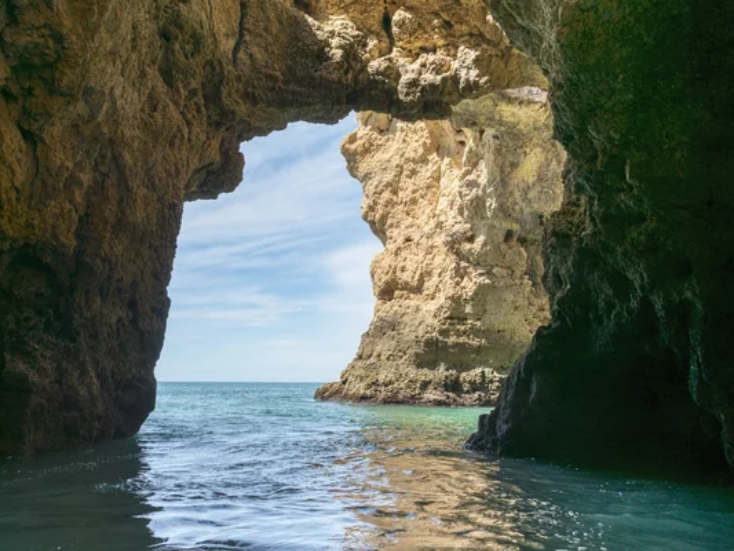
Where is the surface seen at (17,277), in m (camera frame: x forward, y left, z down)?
(8.77, 4.33, 0.03)

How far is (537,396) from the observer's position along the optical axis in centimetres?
903

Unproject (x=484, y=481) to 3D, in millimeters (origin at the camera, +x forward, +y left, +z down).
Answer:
(7226, -1180, 2076)

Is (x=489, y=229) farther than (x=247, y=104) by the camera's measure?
Yes

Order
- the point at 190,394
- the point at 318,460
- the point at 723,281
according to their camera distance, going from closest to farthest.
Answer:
the point at 723,281, the point at 318,460, the point at 190,394

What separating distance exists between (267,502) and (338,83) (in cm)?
995

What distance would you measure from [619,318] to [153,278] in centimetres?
749

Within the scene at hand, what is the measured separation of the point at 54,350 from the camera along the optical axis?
946 centimetres

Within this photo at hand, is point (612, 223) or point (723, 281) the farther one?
point (612, 223)

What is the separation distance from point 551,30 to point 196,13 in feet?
19.9

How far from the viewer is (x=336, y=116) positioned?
15.0 metres

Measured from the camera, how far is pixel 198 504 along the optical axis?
578 cm

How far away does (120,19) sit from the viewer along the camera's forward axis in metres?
8.59

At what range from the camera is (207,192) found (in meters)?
14.7

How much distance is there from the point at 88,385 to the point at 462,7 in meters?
10.9

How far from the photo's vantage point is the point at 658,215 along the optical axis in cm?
652

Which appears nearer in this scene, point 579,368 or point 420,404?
point 579,368

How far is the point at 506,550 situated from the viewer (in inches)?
171

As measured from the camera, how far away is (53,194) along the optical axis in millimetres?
8875

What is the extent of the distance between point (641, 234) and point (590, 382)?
246cm

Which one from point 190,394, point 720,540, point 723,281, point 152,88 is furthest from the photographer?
point 190,394

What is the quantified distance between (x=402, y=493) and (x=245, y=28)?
382 inches

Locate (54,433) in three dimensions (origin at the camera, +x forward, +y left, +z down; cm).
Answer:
(949, 419, 211)
